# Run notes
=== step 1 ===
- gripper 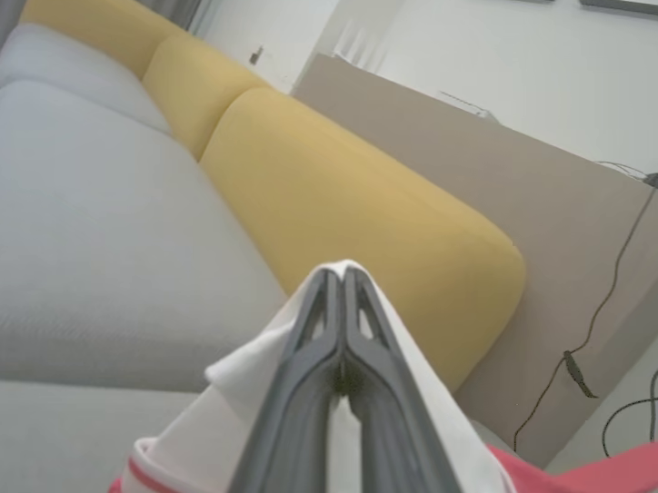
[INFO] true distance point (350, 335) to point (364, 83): 1589 millimetres
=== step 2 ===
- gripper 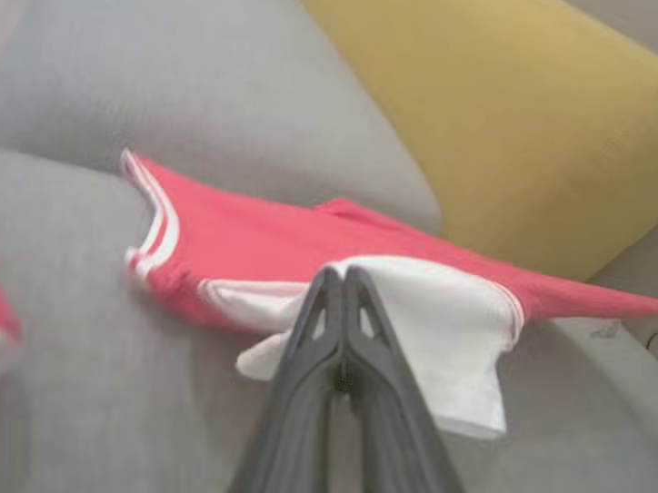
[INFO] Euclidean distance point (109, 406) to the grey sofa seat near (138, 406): 10 millimetres
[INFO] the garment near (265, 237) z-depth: 244 millimetres
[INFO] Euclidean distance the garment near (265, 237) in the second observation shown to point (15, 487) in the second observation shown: 149 millimetres
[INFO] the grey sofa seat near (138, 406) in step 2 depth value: 168 millimetres
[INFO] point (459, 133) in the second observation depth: 749 millimetres
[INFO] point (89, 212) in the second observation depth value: 233 millimetres
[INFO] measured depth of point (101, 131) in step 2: 386 millimetres
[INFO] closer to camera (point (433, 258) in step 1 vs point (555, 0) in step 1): point (433, 258) in step 1
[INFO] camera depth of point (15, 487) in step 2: 130 millimetres
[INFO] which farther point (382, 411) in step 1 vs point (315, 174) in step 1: point (315, 174) in step 1
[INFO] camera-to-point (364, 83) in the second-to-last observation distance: 1553 millimetres
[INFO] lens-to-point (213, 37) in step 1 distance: 2829 millimetres
